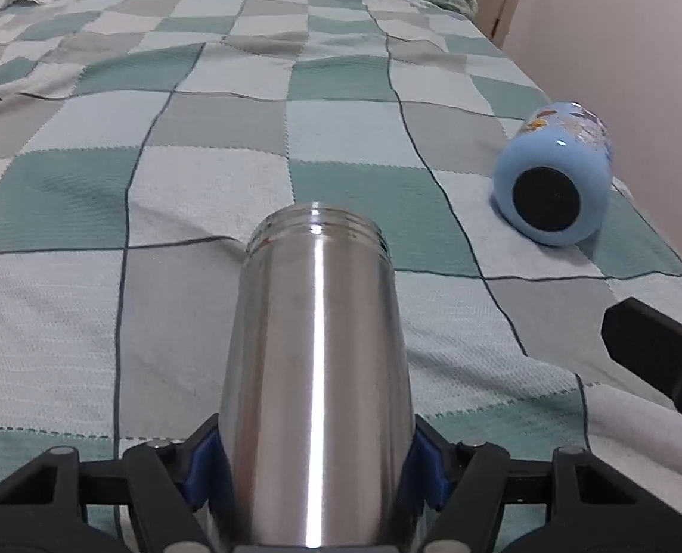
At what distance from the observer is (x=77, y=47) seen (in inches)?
15.66

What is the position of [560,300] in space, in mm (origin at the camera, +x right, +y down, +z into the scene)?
(131, 12, 242)

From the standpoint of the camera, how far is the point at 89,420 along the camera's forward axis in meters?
0.143

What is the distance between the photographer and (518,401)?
0.592ft

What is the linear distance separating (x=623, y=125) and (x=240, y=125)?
1593 mm

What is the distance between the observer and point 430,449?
0.109m

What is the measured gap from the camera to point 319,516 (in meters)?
0.091

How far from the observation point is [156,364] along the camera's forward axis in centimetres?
16.8

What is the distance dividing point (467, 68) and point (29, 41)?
21.65 inches

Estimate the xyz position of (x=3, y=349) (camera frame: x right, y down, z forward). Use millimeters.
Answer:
(-148, 29, 153)

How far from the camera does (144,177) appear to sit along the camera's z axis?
24.5cm

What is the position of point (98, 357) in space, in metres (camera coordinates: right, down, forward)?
(-0.100, 0.032, 0.162)

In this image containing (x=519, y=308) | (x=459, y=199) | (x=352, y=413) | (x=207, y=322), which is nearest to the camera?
(x=352, y=413)

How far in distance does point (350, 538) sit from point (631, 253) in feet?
0.999

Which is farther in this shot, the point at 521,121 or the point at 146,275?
the point at 521,121

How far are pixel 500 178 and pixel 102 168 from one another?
0.837 ft

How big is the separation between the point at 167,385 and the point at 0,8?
886 mm

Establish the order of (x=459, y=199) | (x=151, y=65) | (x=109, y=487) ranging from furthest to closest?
(x=151, y=65)
(x=459, y=199)
(x=109, y=487)

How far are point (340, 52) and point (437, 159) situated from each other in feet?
0.718

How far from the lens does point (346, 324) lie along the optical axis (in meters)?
0.127

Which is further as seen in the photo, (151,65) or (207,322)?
(151,65)

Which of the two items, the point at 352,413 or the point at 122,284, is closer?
the point at 352,413

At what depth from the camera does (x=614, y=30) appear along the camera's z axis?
130.2 cm
